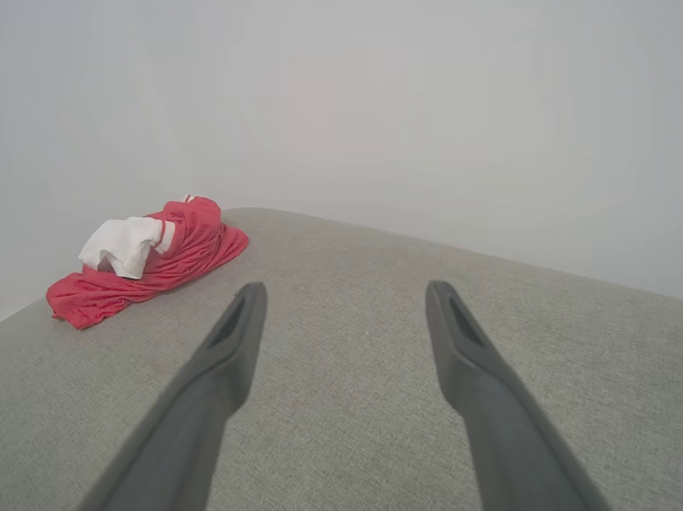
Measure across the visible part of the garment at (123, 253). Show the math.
Physical size ~ 6.2 cm
Endpoints: (118, 275), (133, 217)
Size in pixels = sqrt((133 - 118)**2 + (275 - 217)**2) = 60 px
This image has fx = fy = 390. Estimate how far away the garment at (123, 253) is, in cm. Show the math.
Depth = focal length * physical size / size in pixels = 390 * 6.2 / 60 = 40.3 cm
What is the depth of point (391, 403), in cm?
26.7
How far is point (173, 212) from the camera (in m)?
0.434
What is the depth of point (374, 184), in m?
0.645
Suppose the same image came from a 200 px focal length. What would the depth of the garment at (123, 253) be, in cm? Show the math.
Depth = focal length * physical size / size in pixels = 200 * 6.2 / 60 = 20.7 cm
